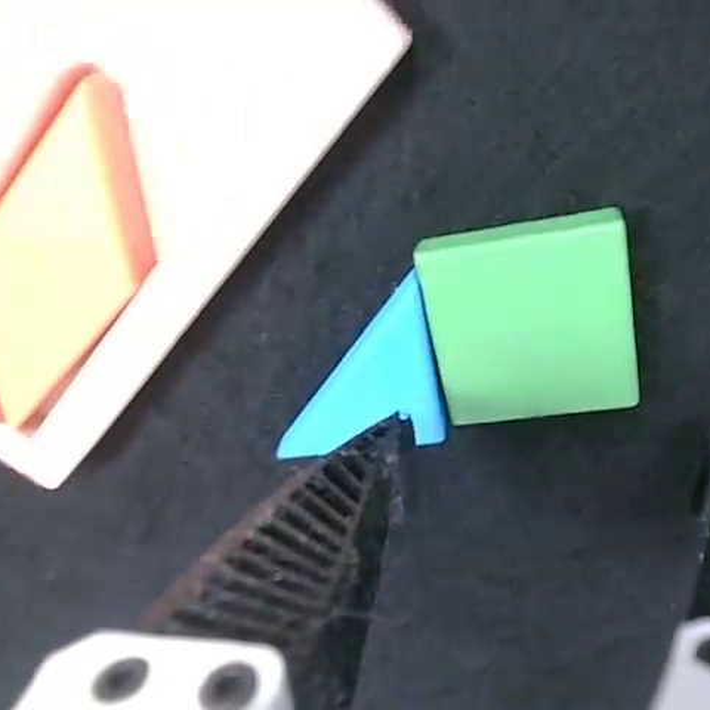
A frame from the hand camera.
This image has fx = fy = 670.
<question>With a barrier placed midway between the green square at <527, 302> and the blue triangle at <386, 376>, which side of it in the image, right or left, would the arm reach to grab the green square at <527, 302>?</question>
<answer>Right.</answer>
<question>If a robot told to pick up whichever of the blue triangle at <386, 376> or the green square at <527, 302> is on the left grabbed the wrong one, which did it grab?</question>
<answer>The green square.</answer>
